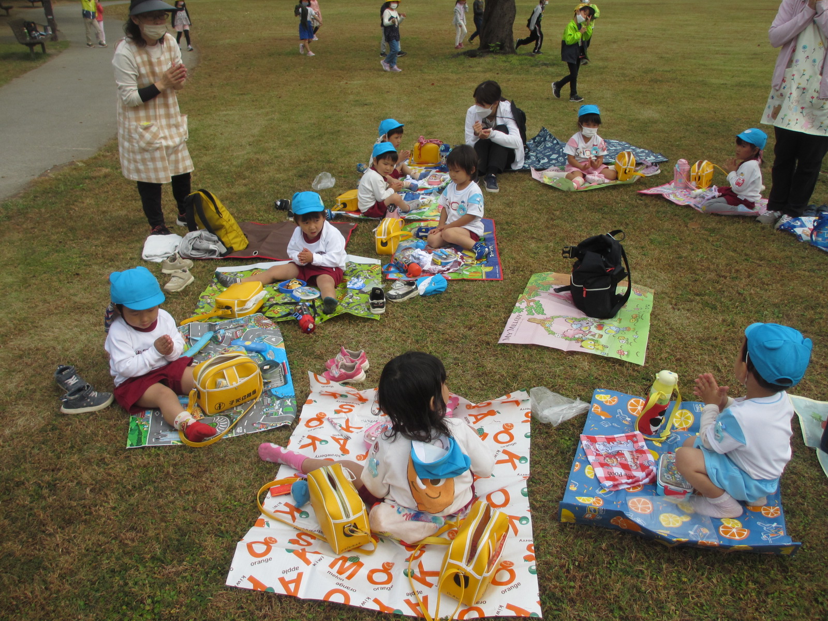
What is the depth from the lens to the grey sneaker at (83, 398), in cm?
370.1
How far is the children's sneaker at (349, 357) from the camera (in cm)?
410.2
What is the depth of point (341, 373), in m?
4.004
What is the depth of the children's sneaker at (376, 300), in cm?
478.5
